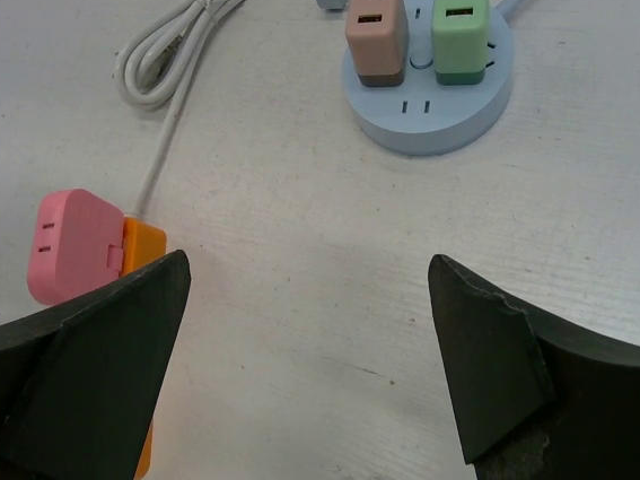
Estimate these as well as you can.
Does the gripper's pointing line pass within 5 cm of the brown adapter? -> yes
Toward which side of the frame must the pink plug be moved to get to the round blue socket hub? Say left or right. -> right
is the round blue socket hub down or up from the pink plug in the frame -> up
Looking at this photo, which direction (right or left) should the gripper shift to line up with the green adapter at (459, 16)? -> right
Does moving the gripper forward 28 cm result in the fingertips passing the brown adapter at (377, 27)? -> yes
